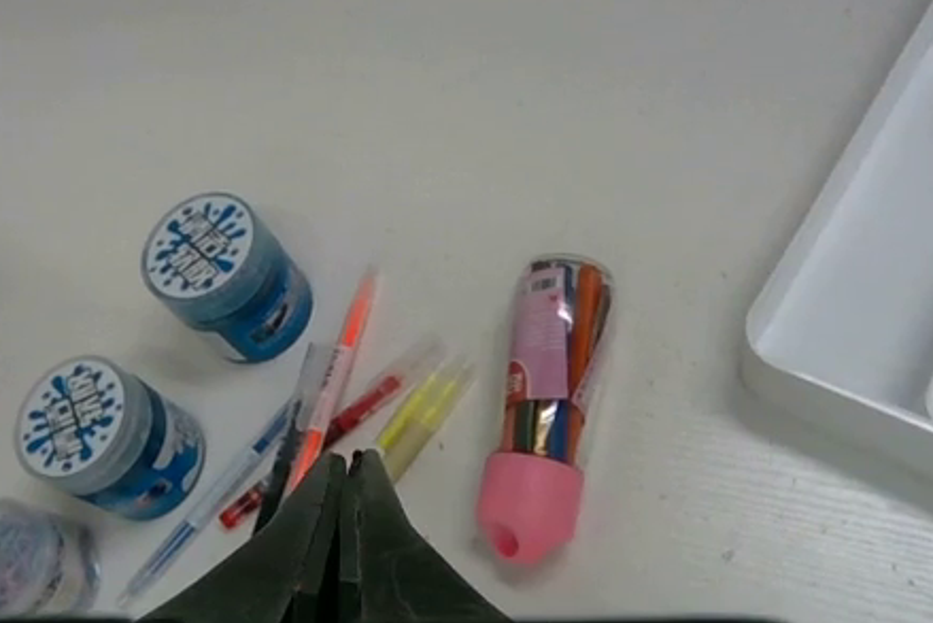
**To slide the blue pen at column 209, row 504 to the nearest side edge of the photo, which way should it move, left or right?**
Left.

**Seen from the camera, does reaching the blue pen at column 209, row 504 from its right put the hand between the red pen at column 421, row 360 and the blue pen at column 209, row 504?**
Yes.

